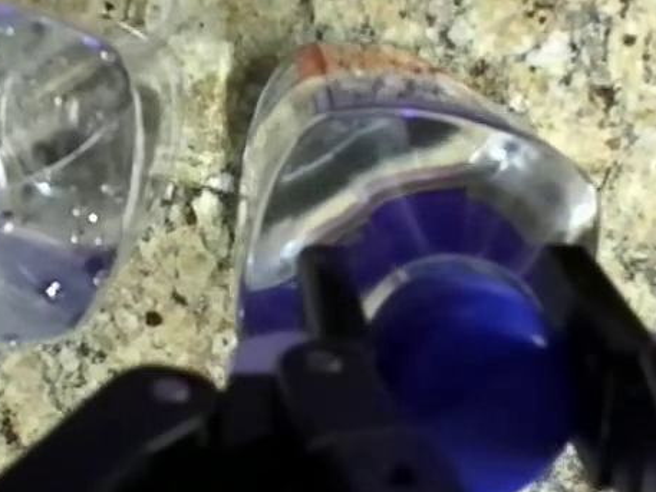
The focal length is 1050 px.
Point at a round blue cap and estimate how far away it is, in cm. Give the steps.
Position in the image: (470, 369)
Edges: (408, 280), (553, 460)
Apparent size = sqrt((553 - 408)^2 + (460 - 280)^2) = 231 px
Physical size: about 3.3 cm
Depth = focal length * physical size / apparent size = 1050 * 3.3 / 231 = 15.0 cm
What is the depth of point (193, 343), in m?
0.329
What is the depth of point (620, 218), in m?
0.323
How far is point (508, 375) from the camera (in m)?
0.148
